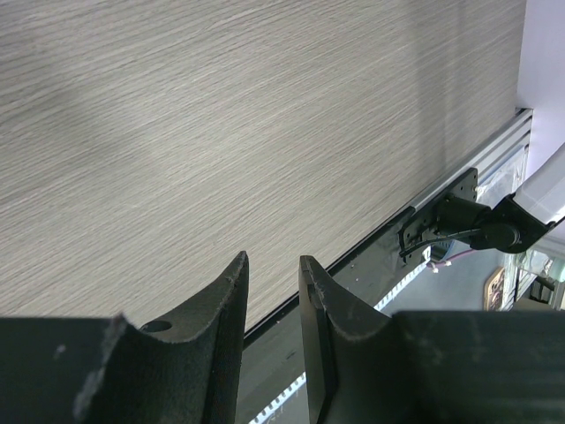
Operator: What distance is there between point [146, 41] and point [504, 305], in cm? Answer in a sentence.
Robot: Point [146, 41] and point [504, 305] are 101.8 centimetres apart.
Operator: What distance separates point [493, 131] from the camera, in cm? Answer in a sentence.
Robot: The estimated depth of point [493, 131] from the camera is 58.4 centimetres.
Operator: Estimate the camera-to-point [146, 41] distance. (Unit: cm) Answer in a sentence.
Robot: Point [146, 41] lies at roughly 23.3 centimetres from the camera.
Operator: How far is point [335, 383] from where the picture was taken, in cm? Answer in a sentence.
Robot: The camera is separated from point [335, 383] by 6.0 centimetres.
